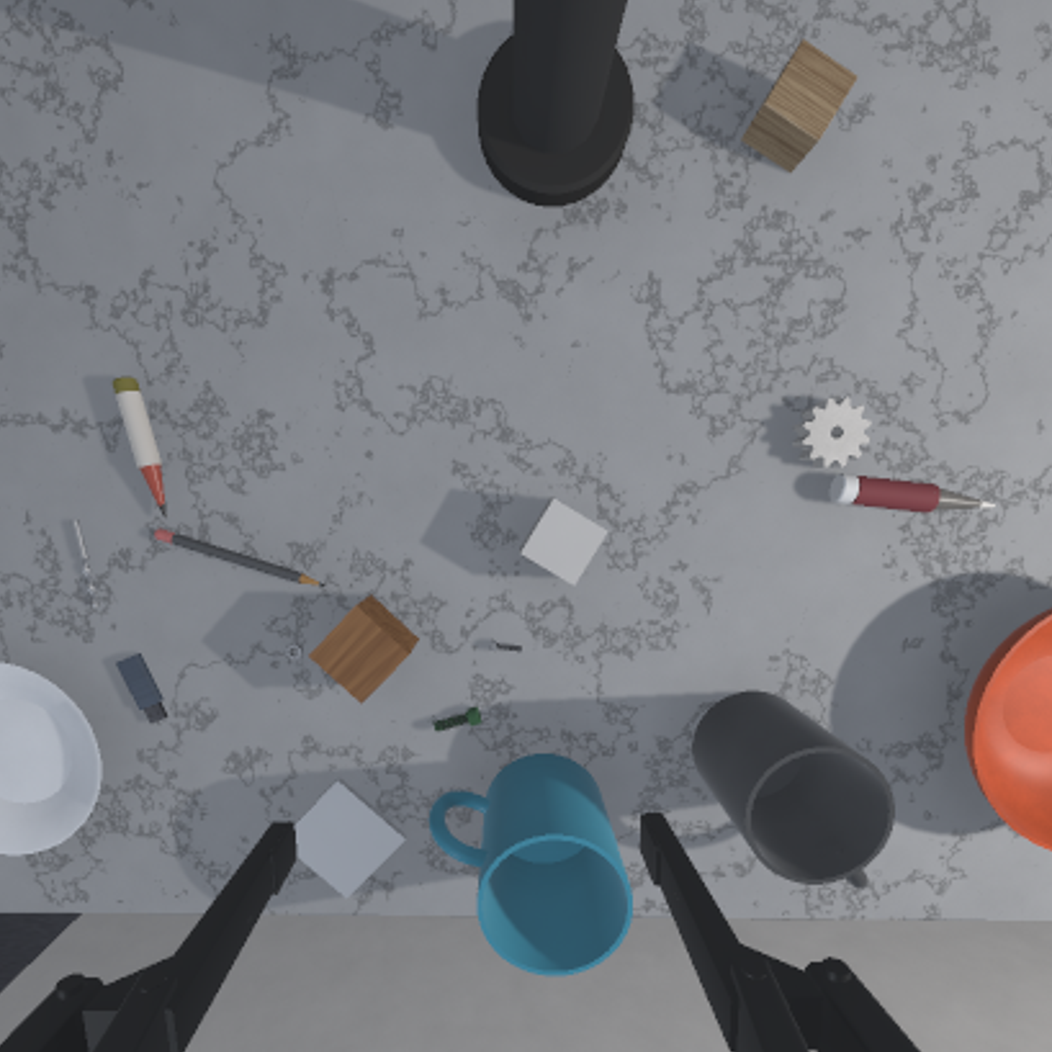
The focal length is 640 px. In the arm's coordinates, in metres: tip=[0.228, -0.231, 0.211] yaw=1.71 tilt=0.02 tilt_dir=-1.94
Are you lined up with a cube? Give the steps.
Cube: at (363, 649)
Where the gripper would land: (491, 639)
Offset right in the picture ~ -0.077 m
Offset up in the picture ~ 0.006 m
Picture right, in the arm's axes = (cos(yaw), sin(yaw)) = (cos(1.71), sin(1.71)) = (-0.139, 0.990)
Picture up, in the arm's axes = (-sin(yaw), cos(yaw)) = (-0.990, -0.139)
Move = offset right * picture right + offset up * picture up = -0.077 * (-0.139, 0.990) + 0.006 * (-0.990, -0.139) = (0.005, -0.077) m
New position = tip + move = (0.228, -0.231) + (0.005, -0.077) = (0.233, -0.308) m
Length of the move = sqrt(0.005**2 + (-0.077)**2) = 0.077 m
Lined up (within 0.02 m)? 0.077 >= 0.02, so no
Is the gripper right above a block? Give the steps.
Block: at (562, 541)
Where the gripper would land: (491, 639)
Offset right in the picture ~ 0.046 m
Offset up in the picture ~ 0.068 m
Picture right, in the arm's axes = (cos(yaw), sin(yaw)) = (cos(1.71), sin(1.71)) = (-0.139, 0.990)
Picture up, in the arm's axes = (-sin(yaw), cos(yaw)) = (-0.990, -0.139)
Move = offset right * picture right + offset up * picture up = 0.046 * (-0.139, 0.990) + 0.068 * (-0.990, -0.139) = (-0.074, 0.036) m
New position = tip + move = (0.228, -0.231) + (-0.074, 0.036) = (0.154, -0.195) m
Length of the move = sqrt((-0.074)**2 + 0.036**2) = 0.082 m
Lined up (within 0.02 m)? 0.082 >= 0.02, so no
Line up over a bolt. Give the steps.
Bolt: at (456, 721)
Where the gripper would land: (491, 639)
Offset right in the picture ~ -0.025 m
Offset up in the picture ~ -0.055 m
Picture right, in the arm's axes = (cos(yaw), sin(yaw)) = (cos(1.71), sin(1.71)) = (-0.139, 0.990)
Picture up, in the arm's axes = (-sin(yaw), cos(yaw)) = (-0.990, -0.139)
Move = offset right * picture right + offset up * picture up = -0.025 * (-0.139, 0.990) + (-0.055) * (-0.990, -0.139) = (0.058, -0.017) m
New position = tip + move = (0.228, -0.231) + (0.058, -0.017) = (0.286, -0.248) m
Length of the move = sqrt(0.058**2 + (-0.017)**2) = 0.060 m
Lined up before moving (within 0.02 m)? 0.060 >= 0.02, so no
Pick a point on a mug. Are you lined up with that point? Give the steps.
Mug: at (544, 883)
Where the gripper would land: (491, 639)
Offset right in the picture ~ 0.032 m
Offset up in the picture ~ -0.165 m
Picture right, in the arm's axes = (cos(yaw), sin(yaw)) = (cos(1.71), sin(1.71)) = (-0.139, 0.990)
Picture up, in the arm's axes = (-sin(yaw), cos(yaw)) = (-0.990, -0.139)
Move = offset right * picture right + offset up * picture up = 0.032 * (-0.139, 0.990) + (-0.165) * (-0.990, -0.139) = (0.159, 0.055) m
New position = tip + move = (0.228, -0.231) + (0.159, 0.055) = (0.387, -0.176) m
Length of the move = sqrt(0.159**2 + 0.055**2) = 0.168 m
Lined up (within 0.02 m)? 0.168 >= 0.02, so no
